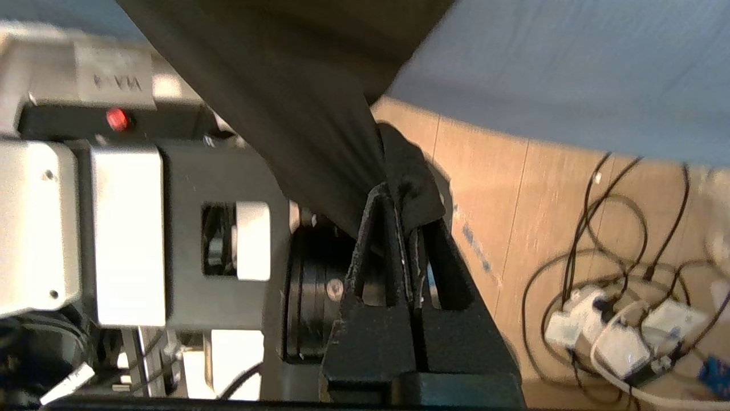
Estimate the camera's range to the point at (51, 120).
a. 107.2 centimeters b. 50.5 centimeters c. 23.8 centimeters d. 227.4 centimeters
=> b. 50.5 centimeters
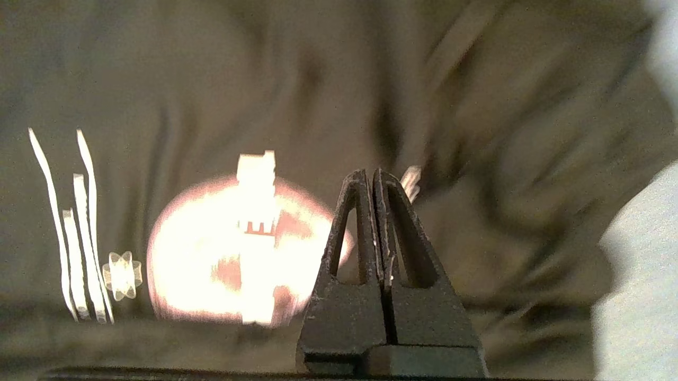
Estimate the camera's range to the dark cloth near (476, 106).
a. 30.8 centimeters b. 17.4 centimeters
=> b. 17.4 centimeters
